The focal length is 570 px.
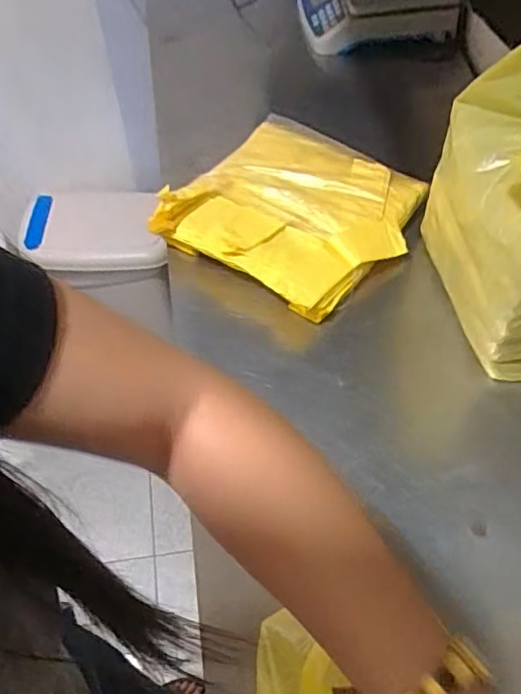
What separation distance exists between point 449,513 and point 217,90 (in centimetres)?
99.1

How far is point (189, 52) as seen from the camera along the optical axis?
3.945ft

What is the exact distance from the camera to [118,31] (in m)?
1.323

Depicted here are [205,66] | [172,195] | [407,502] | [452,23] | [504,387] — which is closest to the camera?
[407,502]

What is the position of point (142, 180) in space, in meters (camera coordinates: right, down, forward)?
(-0.275, -0.373, 1.500)

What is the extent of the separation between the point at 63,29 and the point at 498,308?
126.2 cm

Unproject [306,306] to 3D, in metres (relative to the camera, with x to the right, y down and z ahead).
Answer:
(0.051, -0.038, 0.644)

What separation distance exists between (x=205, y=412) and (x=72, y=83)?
4.783 feet

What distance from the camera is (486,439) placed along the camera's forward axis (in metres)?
0.573

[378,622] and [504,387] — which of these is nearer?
[378,622]

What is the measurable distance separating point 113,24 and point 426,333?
40.18 inches

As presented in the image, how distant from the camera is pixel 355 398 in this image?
0.613 meters

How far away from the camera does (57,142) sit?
1631 millimetres

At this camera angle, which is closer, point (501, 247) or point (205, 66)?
point (501, 247)

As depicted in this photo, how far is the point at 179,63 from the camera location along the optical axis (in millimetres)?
1242

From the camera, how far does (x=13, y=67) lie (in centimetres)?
159.2

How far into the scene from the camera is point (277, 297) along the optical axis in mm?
688

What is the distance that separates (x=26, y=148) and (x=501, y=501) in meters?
1.582

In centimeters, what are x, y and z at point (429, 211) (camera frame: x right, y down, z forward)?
(19.7, -14.8, 70.2)

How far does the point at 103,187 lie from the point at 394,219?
1.035 m

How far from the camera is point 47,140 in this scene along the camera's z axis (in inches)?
65.21

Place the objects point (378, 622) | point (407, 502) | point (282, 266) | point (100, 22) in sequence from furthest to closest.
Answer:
1. point (100, 22)
2. point (282, 266)
3. point (407, 502)
4. point (378, 622)

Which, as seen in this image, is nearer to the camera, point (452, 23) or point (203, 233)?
point (203, 233)
